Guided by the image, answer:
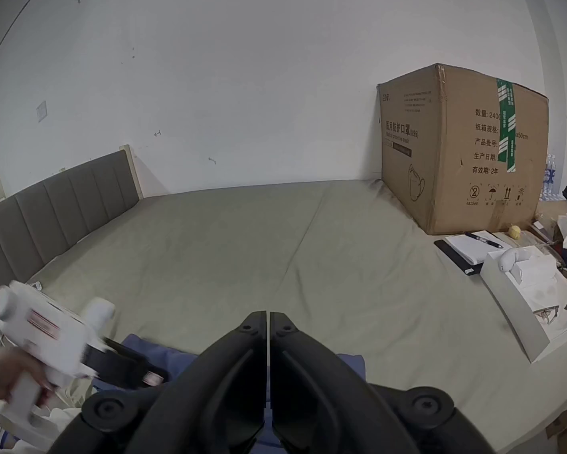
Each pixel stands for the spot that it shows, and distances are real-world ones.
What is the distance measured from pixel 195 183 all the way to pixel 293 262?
3.192 feet

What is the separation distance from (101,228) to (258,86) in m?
1.106

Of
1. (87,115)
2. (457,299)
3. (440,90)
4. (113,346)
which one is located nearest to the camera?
(113,346)

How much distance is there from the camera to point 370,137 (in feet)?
3.498

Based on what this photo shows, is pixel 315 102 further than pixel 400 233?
Yes

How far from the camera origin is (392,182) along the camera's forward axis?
3.135 feet

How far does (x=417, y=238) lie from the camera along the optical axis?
609 mm

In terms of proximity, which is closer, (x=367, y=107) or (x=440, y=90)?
(x=440, y=90)

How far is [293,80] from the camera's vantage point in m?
0.974

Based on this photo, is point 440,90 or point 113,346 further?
point 440,90

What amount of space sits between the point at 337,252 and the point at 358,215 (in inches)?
9.67

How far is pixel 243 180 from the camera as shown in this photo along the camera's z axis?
1.249m

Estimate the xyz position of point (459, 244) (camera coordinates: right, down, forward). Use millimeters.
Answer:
(509, 53, 529)

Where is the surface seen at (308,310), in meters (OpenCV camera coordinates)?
(0.051, 0.164, 0.429)

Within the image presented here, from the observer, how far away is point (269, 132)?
3.645ft

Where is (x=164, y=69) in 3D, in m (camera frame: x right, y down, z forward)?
(-0.665, -0.898, 0.965)

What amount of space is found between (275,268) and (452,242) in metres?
0.509

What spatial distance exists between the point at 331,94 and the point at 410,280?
0.939 metres

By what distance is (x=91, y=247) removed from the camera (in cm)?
74.0

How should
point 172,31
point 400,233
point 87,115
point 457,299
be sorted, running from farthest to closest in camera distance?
point 87,115 > point 172,31 > point 400,233 > point 457,299

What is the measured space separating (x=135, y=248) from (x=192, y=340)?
518 millimetres

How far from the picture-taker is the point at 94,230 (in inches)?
36.00

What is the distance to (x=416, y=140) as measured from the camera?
0.643 m
